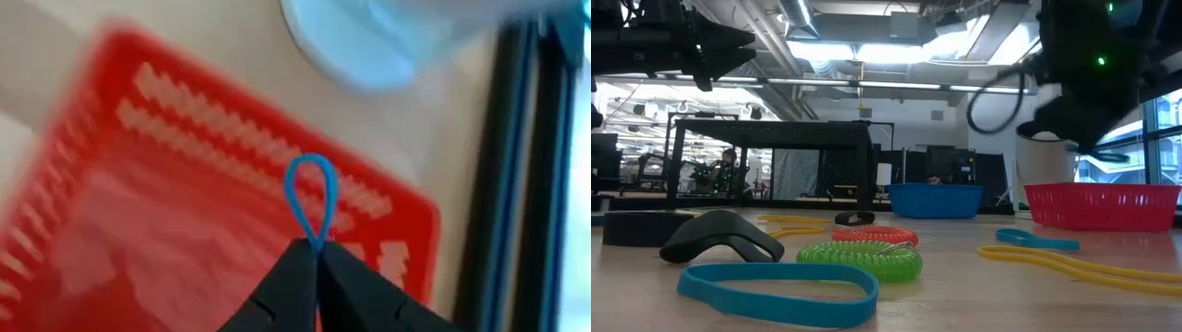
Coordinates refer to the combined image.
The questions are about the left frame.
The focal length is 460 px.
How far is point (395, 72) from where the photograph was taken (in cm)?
28.3

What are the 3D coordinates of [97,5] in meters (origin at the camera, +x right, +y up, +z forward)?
(-0.087, 0.071, 0.200)

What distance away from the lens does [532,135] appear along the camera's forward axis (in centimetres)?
34.5

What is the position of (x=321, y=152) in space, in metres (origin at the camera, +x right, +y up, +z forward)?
(0.010, 0.005, 0.176)

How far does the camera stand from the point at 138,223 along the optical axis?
18.4 centimetres

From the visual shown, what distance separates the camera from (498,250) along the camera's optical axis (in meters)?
0.284

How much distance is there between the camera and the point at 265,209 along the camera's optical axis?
8.56 inches

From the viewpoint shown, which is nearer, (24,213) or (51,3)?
(24,213)

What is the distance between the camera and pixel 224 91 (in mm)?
157

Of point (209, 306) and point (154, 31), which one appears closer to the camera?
point (209, 306)

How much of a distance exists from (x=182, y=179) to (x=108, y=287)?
5.4cm

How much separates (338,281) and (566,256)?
1.030ft

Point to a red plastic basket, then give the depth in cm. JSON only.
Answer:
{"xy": [180, 256], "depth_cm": 19.0}

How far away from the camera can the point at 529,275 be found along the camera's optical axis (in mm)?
293

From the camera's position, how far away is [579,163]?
1.240ft

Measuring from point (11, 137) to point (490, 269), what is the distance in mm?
256

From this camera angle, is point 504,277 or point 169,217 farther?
point 504,277

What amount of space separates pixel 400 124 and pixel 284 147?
130mm
